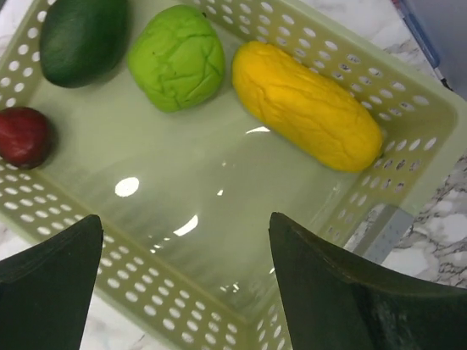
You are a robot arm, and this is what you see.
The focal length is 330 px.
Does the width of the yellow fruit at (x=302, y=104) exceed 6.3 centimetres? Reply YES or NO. NO.
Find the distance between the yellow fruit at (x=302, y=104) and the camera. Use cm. I'd say 21.7 centimetres.
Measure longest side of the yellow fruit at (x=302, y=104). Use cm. About 11.7 centimetres.
